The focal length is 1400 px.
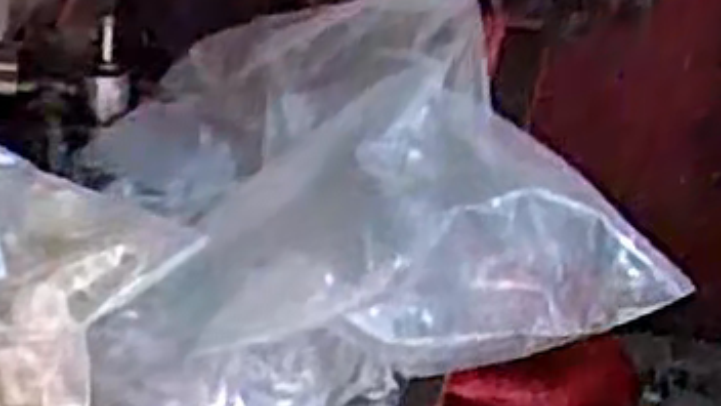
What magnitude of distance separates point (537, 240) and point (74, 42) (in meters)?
0.29

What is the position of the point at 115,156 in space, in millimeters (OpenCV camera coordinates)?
(-119, -22, 684)

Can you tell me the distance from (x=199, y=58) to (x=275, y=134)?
5.7 centimetres

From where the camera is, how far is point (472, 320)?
0.61m

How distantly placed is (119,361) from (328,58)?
171mm

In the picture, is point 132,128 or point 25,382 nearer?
point 25,382

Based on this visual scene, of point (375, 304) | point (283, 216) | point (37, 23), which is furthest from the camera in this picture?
point (37, 23)

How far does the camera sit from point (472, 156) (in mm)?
636

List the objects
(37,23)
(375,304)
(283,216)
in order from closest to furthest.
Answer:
(375,304) < (283,216) < (37,23)

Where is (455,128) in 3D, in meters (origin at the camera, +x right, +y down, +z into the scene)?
(0.044, -0.035, 0.647)

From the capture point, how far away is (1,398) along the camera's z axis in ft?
1.92

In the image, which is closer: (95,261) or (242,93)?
(95,261)

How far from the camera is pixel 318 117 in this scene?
0.65 meters

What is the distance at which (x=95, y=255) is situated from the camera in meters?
0.60

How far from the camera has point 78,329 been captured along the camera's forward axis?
58.7 cm

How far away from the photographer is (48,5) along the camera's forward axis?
29.58 inches

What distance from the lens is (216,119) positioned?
672 millimetres

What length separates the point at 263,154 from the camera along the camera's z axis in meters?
0.66

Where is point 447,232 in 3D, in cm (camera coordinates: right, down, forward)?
(3.7, 1.2, 58.6)

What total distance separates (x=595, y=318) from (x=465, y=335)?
0.06m

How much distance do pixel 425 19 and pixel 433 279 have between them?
128 mm

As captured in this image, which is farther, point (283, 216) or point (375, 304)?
point (283, 216)

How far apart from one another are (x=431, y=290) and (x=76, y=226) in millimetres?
159
